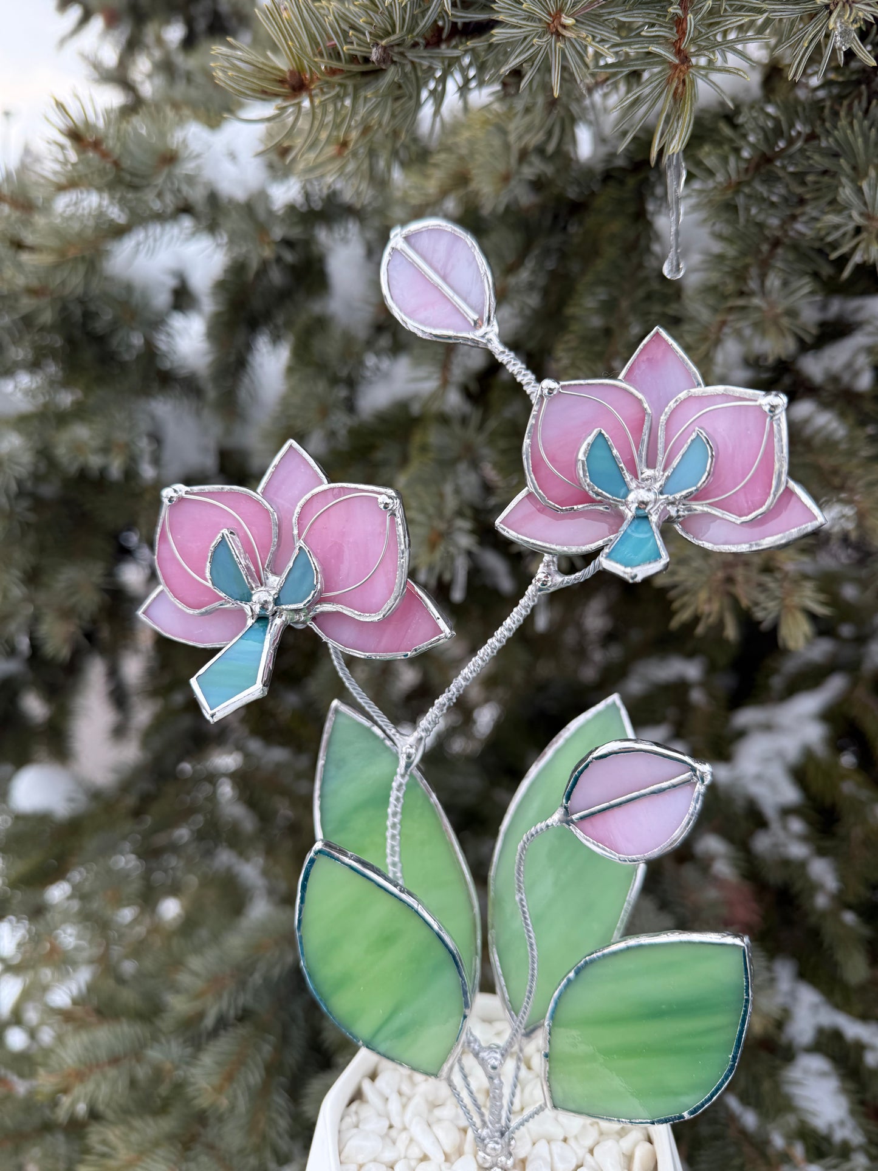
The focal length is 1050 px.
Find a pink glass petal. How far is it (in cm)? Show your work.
Pixel: (760, 529)
Edge pixels: (684, 535), (821, 512)
Span in the image = sqrt((821 - 684)**2 + (535 - 512)**2) = 139 px
Real span ~ 3.3 cm
Depth = focal length * real span / span in the image = 1050 * 3.3 / 139 = 24.9 cm
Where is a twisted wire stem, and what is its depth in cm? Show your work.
Pixel: (449, 702)
Edge pixels: (389, 872), (545, 556)
Span in the image = sqrt((545 - 389)**2 + (872 - 556)**2) = 352 px
Real span ~ 9.2 cm
Depth = focal length * real span / span in the image = 1050 * 9.2 / 352 = 27.4 cm
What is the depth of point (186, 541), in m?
0.28
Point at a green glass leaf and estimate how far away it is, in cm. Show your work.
Pixel: (556, 871)
Edge pixels: (528, 1026), (591, 707)
Span in the image = sqrt((591 - 528)**2 + (1026 - 707)**2) = 325 px
Real span ~ 9.5 cm
Depth = focal length * real span / span in the image = 1050 * 9.5 / 325 = 30.7 cm
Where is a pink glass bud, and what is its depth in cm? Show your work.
Pixel: (635, 799)
Edge pixels: (567, 813), (708, 780)
Span in the image = sqrt((708 - 567)**2 + (813 - 780)**2) = 145 px
Real span ~ 3.4 cm
Depth = focal length * real span / span in the image = 1050 * 3.4 / 145 = 24.6 cm
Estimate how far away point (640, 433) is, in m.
0.26
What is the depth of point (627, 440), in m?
0.26
